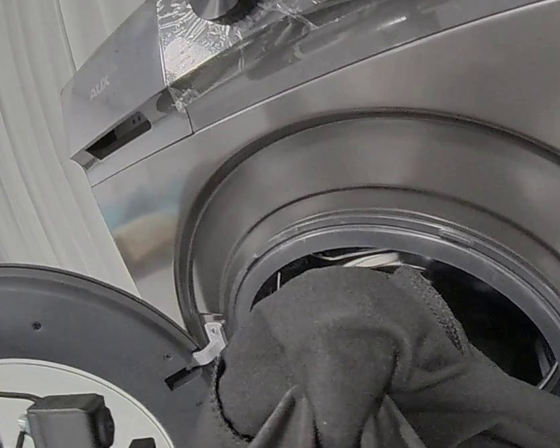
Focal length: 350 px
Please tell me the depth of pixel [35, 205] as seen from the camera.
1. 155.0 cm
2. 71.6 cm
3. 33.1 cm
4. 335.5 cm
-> 1
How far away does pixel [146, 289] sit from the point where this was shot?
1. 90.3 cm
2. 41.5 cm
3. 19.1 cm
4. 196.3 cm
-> 2
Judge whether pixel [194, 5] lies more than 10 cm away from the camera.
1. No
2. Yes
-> 2
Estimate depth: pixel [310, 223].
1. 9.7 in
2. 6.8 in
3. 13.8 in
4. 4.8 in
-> 1
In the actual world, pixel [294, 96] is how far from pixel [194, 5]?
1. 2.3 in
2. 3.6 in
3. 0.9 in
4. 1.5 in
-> 2
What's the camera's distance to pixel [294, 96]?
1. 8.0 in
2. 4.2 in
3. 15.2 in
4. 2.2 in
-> 1
